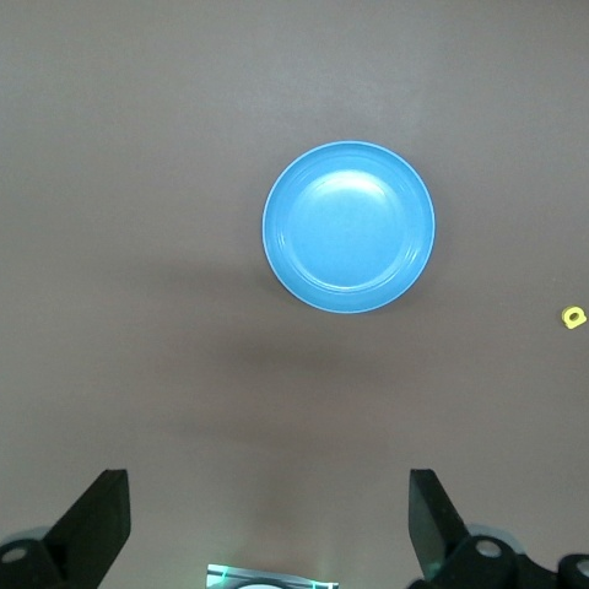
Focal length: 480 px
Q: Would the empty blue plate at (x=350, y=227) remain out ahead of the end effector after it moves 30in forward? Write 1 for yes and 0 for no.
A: 0
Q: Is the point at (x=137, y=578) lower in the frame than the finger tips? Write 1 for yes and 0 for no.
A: 1
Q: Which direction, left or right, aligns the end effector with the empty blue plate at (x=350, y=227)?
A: right
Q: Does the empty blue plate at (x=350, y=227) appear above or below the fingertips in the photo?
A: above
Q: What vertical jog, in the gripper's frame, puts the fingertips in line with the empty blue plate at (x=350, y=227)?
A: 4.4in up
